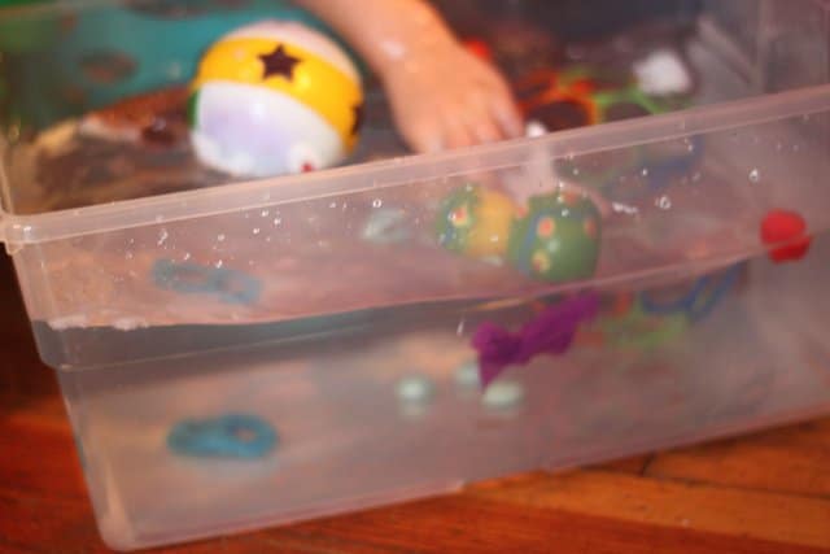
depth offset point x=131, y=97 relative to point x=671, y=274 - 18.6 centimeters
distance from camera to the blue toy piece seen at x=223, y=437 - 95.9 centimeters
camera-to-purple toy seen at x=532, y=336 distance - 94.2 centimeters
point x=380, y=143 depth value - 105.0 centimeters
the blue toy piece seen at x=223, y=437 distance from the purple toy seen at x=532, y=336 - 19.0 centimeters
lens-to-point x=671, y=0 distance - 120.7 centimeters
